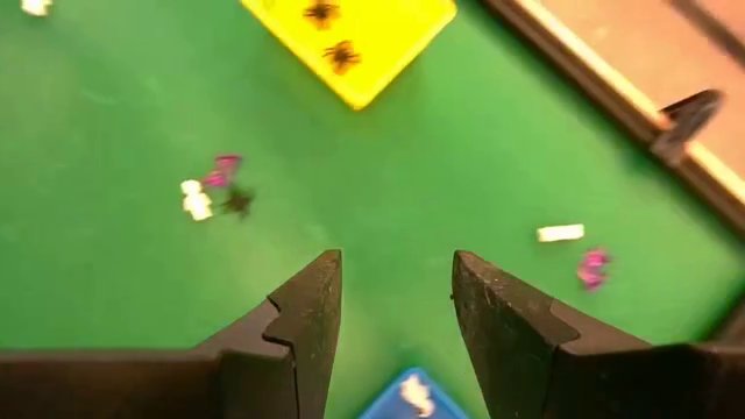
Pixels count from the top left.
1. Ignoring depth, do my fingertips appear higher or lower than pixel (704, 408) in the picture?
higher
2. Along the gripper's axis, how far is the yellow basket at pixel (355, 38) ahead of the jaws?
28.6 centimeters
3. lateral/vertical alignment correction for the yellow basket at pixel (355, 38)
left by 2.5 centimeters, up by 7.9 centimeters
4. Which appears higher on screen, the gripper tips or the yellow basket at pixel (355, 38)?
the yellow basket at pixel (355, 38)
